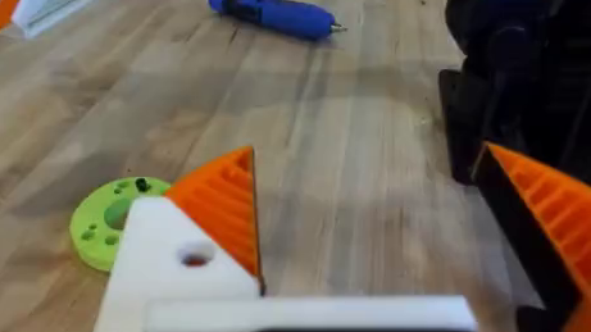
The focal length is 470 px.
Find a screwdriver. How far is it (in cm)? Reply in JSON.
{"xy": [298, 19], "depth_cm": 63.9}
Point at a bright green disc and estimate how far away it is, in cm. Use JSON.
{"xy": [99, 218], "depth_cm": 36.0}
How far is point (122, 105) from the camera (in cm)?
52.6
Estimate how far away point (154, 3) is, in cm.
77.5
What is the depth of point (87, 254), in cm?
33.4
